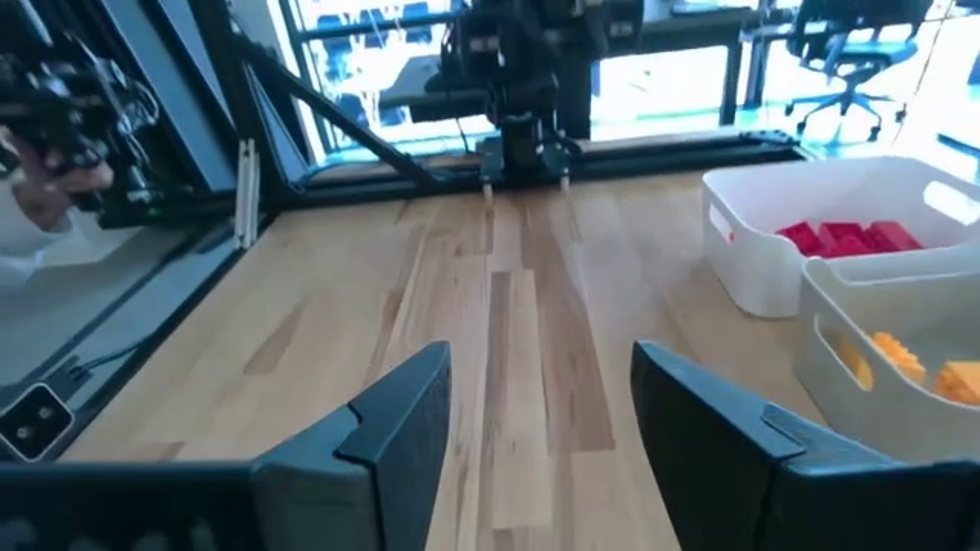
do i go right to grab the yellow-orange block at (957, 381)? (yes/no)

yes

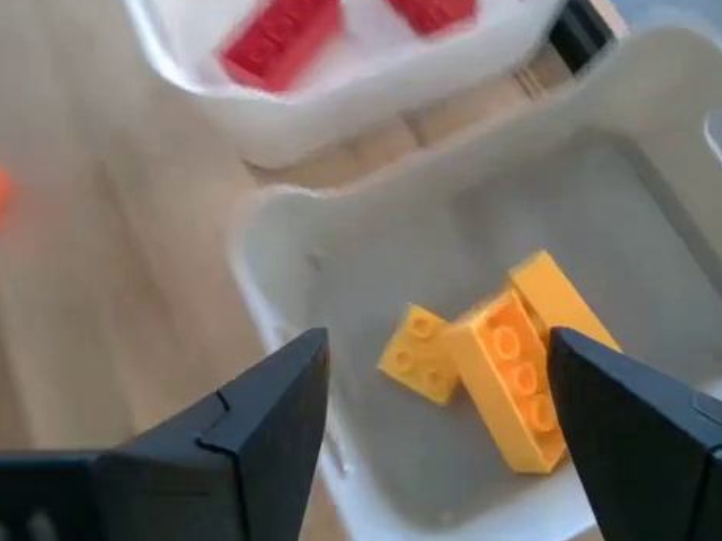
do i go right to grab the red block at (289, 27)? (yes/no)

no

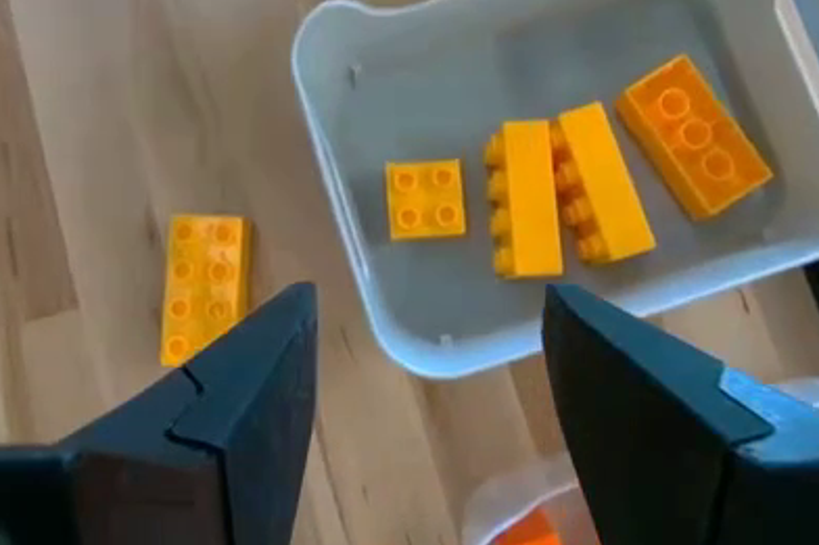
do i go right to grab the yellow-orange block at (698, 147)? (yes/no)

yes

